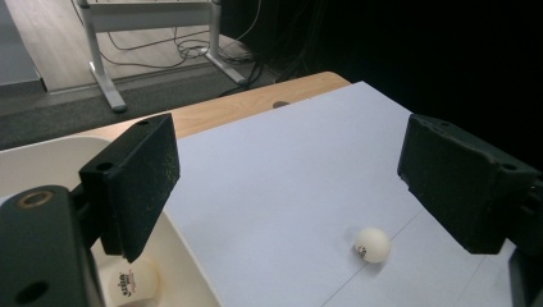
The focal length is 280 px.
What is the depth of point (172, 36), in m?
2.307
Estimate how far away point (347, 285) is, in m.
0.307
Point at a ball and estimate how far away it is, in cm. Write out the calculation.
Position in the image: (370, 244)
Opposite edges: (367, 262), (376, 227)
Size in pixels = sqrt((376 - 367)^2 + (262 - 227)^2) = 36 px
Real size: about 4.1 cm
Distance = focal length * real size / size in pixels = 280 * 4.1 / 36 = 31.9 cm
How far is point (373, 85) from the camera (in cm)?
149.3
